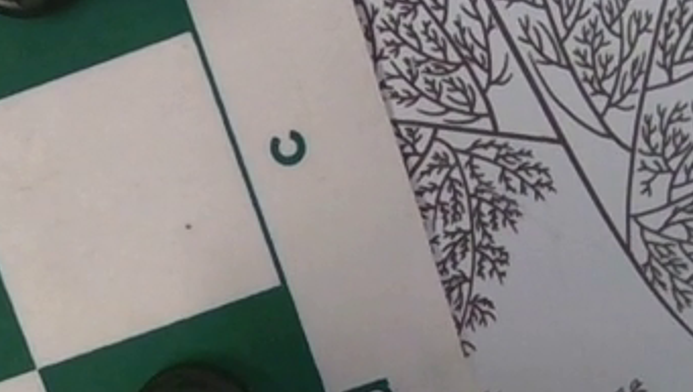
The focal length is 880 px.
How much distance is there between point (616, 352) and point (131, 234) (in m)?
0.071

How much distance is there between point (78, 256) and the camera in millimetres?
117

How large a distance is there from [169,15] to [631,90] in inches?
2.57

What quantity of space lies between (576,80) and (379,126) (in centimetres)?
2.9

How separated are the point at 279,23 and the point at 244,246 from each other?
31 mm

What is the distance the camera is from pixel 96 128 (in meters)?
0.116

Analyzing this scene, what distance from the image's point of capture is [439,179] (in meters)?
0.127

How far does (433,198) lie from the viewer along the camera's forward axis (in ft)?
0.417

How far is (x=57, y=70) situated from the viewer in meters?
0.114

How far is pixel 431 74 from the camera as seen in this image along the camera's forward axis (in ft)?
0.412

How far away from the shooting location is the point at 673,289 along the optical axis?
13.5cm

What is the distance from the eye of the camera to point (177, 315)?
4.73 inches

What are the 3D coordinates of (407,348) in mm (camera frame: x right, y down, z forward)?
(8, 21, 127)

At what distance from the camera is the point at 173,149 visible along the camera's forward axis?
11.8cm

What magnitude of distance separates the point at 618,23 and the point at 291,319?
61mm

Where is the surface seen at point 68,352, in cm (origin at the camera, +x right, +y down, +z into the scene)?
(-3.9, 2.2, 11.7)

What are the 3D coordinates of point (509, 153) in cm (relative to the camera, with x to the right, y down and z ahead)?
(2.2, -0.6, 12.9)

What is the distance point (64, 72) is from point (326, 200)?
0.132 ft
